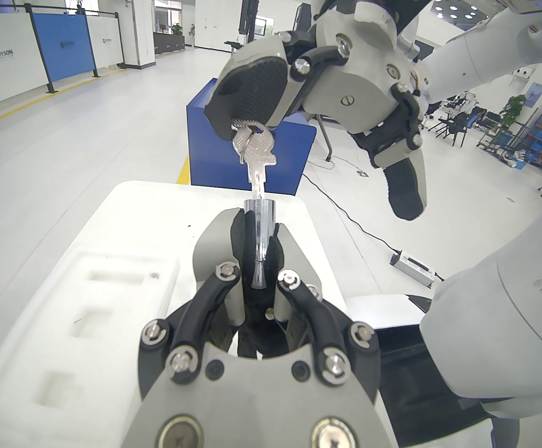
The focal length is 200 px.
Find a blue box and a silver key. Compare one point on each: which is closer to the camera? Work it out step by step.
Blue box: pixel (211, 140), depth: about 64.1 cm
Silver key: pixel (256, 155), depth: about 13.4 cm
Compare the depths: 13.4 < 64.1
Answer: silver key
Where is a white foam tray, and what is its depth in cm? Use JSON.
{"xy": [84, 296], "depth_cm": 32.5}
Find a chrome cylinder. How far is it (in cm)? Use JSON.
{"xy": [258, 238], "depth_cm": 11.0}
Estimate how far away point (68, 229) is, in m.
1.146
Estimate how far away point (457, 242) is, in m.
1.755
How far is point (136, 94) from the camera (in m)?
3.186
